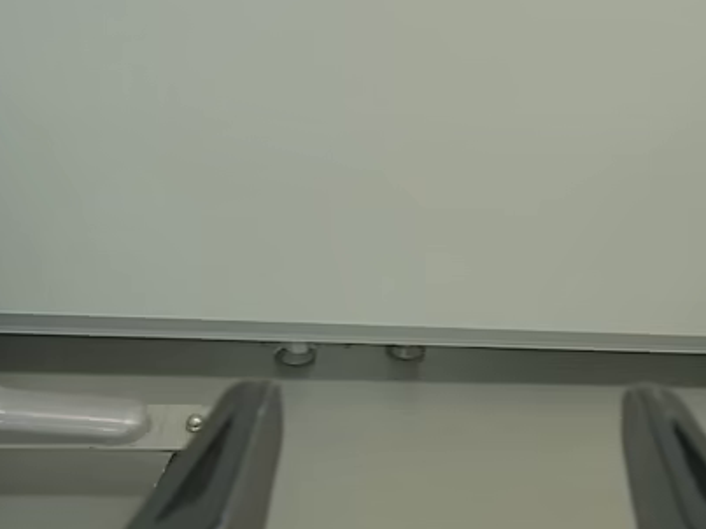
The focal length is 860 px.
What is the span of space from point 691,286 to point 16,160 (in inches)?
21.67

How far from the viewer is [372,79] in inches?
24.40

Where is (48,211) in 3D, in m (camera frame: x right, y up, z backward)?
(-0.225, 0.039, -0.665)

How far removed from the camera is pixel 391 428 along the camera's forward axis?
74.6cm

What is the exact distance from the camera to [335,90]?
62.3 cm

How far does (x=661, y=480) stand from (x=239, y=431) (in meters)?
0.05

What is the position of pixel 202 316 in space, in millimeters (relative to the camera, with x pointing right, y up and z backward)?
(-123, -44, -724)

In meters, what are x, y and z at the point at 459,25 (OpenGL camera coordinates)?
(0.075, 0.163, -0.601)

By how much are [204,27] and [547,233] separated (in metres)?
0.30

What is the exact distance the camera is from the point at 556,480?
703 millimetres

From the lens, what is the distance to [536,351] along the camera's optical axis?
849mm

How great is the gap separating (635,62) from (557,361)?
0.33m

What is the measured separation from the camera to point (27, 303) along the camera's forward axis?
0.71 meters

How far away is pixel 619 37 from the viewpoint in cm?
60.9

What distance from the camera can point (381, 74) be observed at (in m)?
0.62

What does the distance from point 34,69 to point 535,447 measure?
1.612 feet

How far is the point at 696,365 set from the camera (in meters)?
0.85
